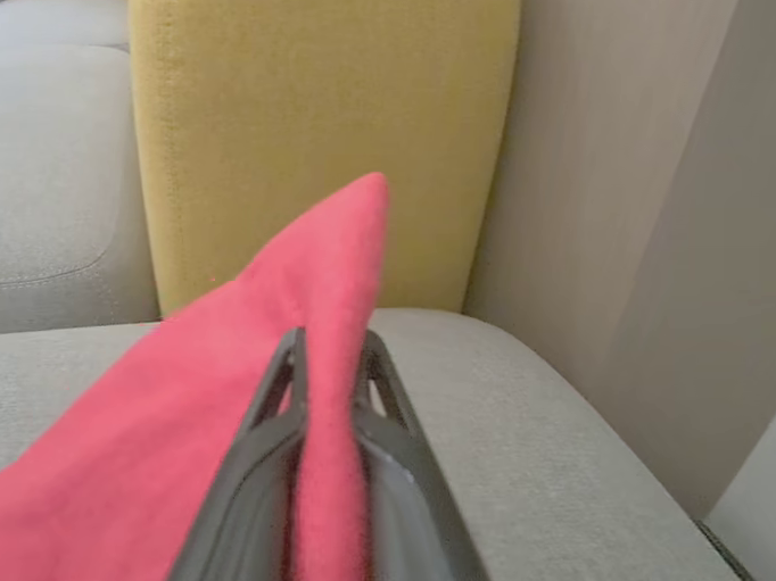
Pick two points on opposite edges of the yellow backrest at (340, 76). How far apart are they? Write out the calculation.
Physical size ≈ 29.9 cm
Edges: (134, 78), (510, 75)
Size in pixels = sqrt((510 - 134)^2 + (78 - 75)^2) = 376 px
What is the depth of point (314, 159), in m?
0.451
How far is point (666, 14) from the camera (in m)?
0.342
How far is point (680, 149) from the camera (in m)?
0.342
